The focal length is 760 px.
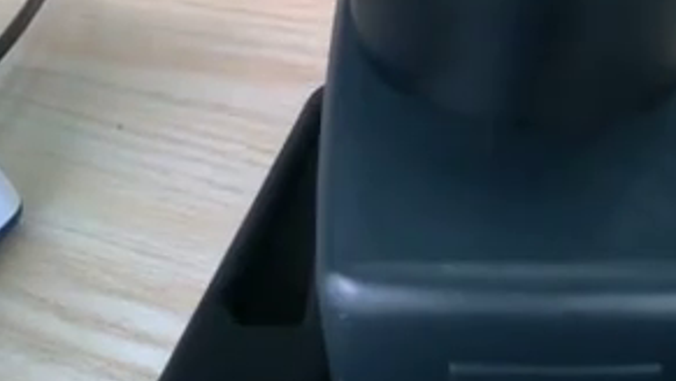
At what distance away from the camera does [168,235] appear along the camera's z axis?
0.21 m

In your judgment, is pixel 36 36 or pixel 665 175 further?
pixel 36 36

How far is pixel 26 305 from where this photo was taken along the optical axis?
0.20 m

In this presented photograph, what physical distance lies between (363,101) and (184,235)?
14.4 cm

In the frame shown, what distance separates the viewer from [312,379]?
75mm

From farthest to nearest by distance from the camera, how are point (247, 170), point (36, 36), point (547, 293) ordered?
point (36, 36), point (247, 170), point (547, 293)

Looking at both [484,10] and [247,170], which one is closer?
[484,10]

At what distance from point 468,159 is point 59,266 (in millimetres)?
169

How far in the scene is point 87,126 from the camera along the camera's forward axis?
9.88 inches

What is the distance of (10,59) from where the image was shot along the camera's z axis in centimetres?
28.8

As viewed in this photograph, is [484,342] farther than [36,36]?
No

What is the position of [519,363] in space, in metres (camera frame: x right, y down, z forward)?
(0.015, 0.014, 0.063)

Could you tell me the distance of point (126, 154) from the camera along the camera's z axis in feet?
0.78

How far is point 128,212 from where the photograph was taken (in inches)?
8.65

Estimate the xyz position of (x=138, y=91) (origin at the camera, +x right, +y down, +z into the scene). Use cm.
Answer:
(-6.5, -3.3, 26.0)

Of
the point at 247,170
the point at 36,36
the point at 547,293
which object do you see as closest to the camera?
the point at 547,293

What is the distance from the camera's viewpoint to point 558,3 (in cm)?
6.1

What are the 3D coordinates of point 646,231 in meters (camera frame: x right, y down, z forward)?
(0.026, 0.004, 0.062)

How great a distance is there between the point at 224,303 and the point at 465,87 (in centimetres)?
3.5

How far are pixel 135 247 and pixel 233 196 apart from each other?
2.8 centimetres

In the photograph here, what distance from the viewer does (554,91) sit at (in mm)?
67

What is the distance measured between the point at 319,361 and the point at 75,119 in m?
0.20
